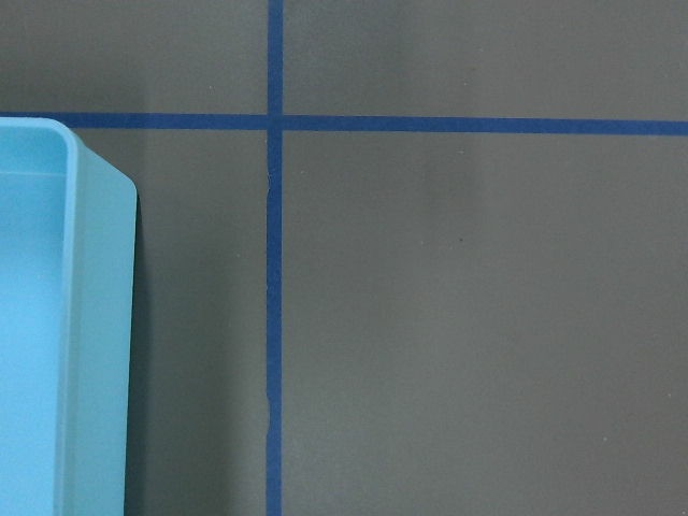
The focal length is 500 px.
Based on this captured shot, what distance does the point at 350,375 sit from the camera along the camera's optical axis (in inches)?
13.13

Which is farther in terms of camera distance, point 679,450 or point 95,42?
point 679,450

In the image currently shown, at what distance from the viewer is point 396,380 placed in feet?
1.10

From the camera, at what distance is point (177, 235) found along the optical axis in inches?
12.86

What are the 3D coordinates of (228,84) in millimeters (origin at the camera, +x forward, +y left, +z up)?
(328, 77, 114)

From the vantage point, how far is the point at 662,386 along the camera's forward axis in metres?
0.35

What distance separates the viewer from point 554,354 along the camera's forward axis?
0.34 meters

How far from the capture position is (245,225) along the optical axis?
329mm

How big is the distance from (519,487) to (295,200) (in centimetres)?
24.9

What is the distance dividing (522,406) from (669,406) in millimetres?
105

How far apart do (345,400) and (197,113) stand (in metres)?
0.21

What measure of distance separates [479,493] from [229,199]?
262 mm

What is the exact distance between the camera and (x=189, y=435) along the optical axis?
0.33 metres

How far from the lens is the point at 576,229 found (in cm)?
34.2

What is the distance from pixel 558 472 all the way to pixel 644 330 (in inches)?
4.54

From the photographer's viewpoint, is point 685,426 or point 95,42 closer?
point 95,42

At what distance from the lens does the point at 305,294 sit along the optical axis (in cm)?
33.2

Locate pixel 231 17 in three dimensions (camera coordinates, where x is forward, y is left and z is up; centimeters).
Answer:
(32.8, 7.5, 15.8)

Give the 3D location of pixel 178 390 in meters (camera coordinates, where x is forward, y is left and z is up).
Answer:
(0.327, 0.109, -0.089)

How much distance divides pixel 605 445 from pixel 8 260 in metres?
0.42
